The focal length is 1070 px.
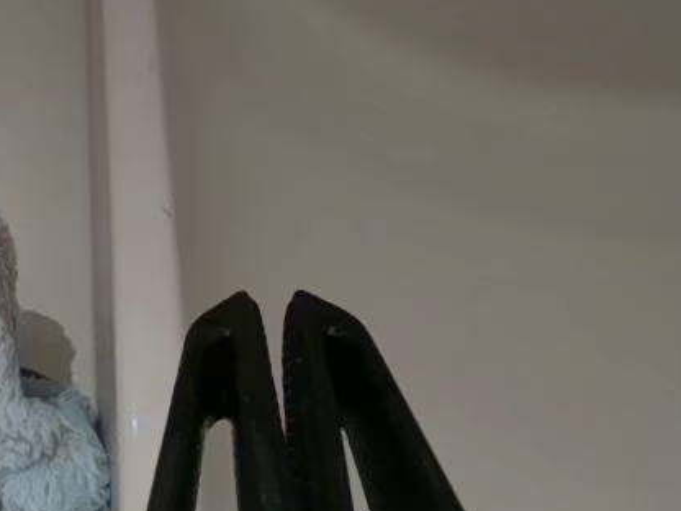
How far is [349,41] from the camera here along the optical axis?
46.5cm

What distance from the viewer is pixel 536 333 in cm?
37.5

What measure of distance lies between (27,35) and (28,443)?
23.0 cm

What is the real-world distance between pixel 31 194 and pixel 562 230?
0.199 meters

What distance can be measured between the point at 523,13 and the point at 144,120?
0.780 ft

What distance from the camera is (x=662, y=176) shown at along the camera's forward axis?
45.1 cm

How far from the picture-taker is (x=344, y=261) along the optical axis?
0.377m

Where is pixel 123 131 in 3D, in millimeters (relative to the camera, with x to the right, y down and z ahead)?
(-57, -32, 280)

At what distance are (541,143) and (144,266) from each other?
0.820 ft

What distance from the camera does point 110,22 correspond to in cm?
31.2

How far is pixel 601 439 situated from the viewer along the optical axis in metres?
0.344

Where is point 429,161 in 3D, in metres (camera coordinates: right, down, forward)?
(0.033, -0.036, 0.439)

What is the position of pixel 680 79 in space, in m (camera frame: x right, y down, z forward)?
(0.141, -0.072, 0.488)

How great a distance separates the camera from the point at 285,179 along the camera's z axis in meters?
0.391

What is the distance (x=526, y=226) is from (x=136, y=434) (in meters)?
0.234

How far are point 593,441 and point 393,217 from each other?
11.3cm

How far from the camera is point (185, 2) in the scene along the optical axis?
0.384m

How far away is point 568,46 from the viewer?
18.96 inches
